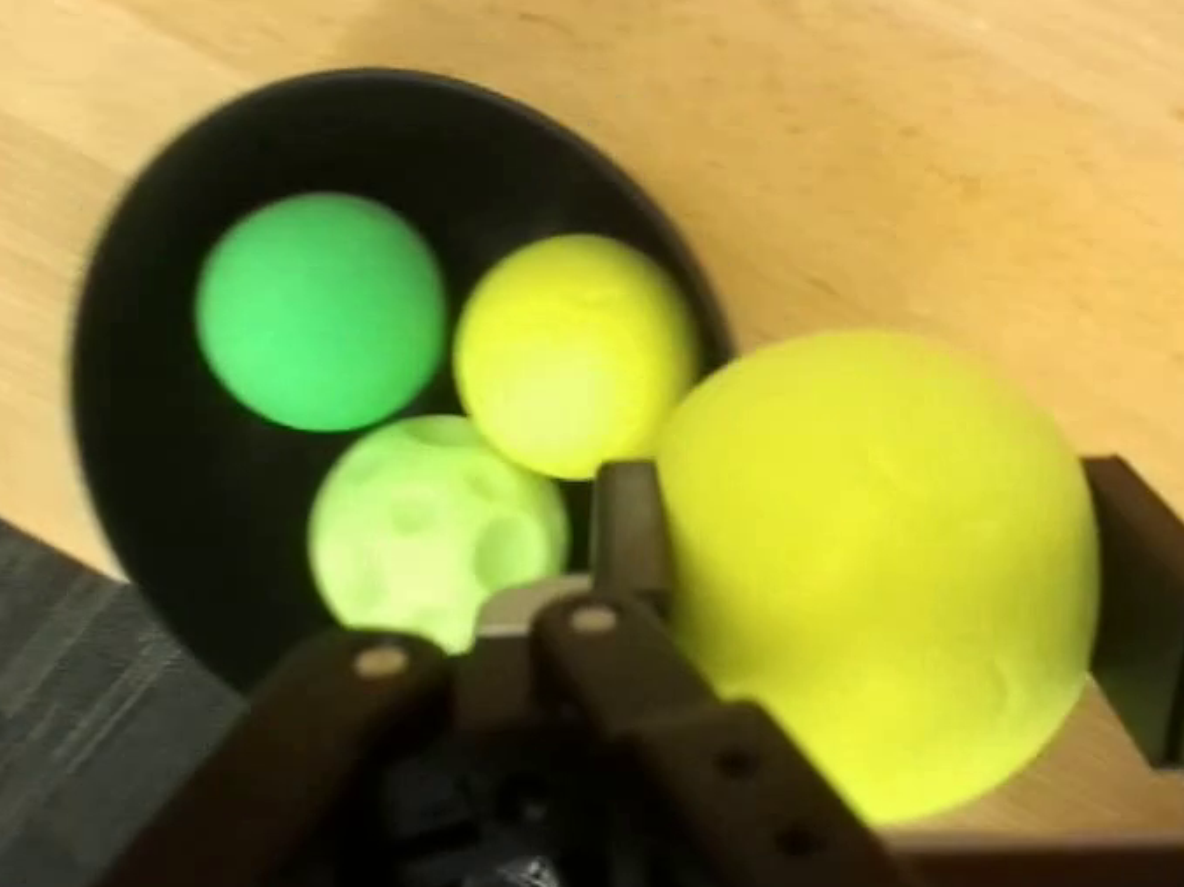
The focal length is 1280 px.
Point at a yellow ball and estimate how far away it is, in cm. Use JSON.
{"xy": [574, 335], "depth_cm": 28.9}
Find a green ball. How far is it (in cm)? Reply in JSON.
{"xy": [316, 288], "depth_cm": 29.7}
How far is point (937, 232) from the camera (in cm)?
31.8
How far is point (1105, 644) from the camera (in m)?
0.158
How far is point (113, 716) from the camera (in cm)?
153.7
